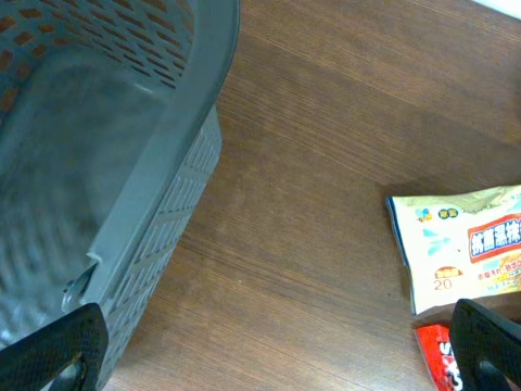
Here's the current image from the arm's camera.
required lateral move for the grey perforated basket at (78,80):
Left
the yellow snack packet forward offset from fingertips along the gripper's axis:
25.5 cm
tool tip to the grey perforated basket along axis:
34.9 cm
the yellow snack packet sideways correction:
Right 24.7 cm
